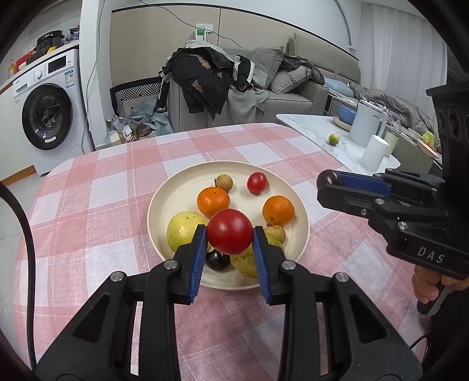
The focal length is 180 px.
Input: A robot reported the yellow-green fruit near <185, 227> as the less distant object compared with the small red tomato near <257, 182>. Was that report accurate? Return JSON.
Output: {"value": "yes"}
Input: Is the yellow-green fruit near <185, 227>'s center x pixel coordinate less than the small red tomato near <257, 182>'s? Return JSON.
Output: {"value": "yes"}
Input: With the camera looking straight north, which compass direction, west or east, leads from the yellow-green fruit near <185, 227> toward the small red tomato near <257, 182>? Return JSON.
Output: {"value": "east"}
